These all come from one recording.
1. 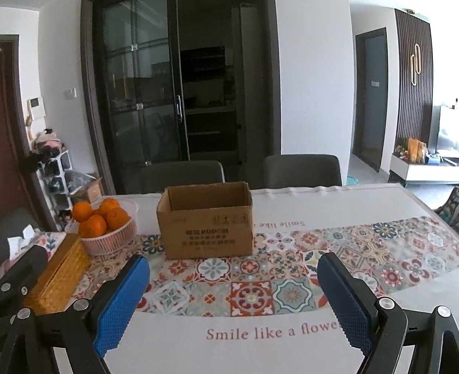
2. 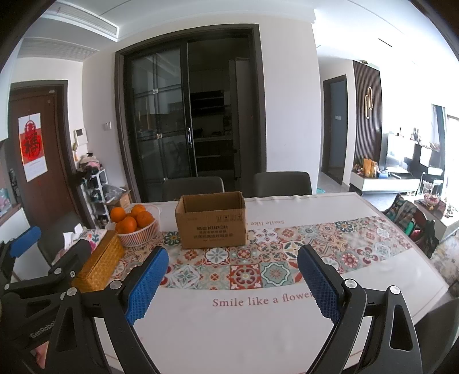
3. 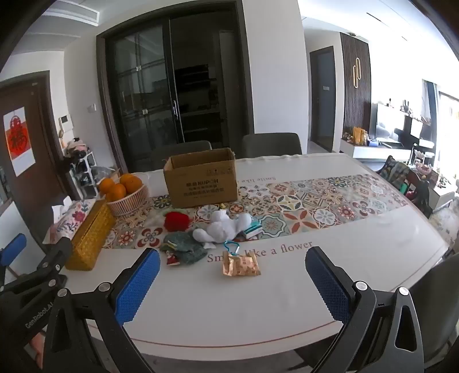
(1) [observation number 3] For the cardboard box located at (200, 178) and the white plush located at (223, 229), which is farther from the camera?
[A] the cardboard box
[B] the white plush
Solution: A
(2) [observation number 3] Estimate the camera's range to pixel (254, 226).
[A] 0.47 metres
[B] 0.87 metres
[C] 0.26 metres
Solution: A
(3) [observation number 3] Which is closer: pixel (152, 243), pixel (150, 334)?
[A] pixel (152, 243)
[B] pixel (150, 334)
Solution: B
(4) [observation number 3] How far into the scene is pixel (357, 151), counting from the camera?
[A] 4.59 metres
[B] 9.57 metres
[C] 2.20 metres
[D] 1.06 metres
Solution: C
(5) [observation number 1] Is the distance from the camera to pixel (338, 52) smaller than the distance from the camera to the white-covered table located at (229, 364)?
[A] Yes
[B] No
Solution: B
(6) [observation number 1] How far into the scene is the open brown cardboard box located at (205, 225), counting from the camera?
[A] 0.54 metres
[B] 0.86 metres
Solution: A
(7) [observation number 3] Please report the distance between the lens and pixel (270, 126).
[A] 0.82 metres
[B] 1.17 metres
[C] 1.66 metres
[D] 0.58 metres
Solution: C
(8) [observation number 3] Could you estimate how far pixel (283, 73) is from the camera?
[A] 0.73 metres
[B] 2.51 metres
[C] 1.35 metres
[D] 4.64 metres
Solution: C
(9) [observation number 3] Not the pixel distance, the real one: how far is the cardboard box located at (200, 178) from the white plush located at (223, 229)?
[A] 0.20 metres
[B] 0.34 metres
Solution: A
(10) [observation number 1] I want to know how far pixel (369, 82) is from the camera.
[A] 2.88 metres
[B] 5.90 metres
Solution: A
